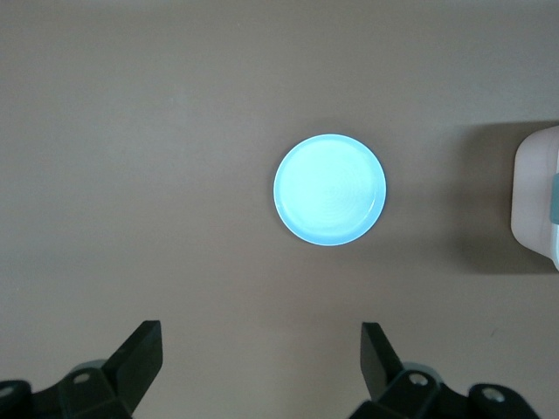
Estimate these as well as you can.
end effector centering move for the light blue plate at (330, 181): Right: 9.1 cm, up: 8.0 cm
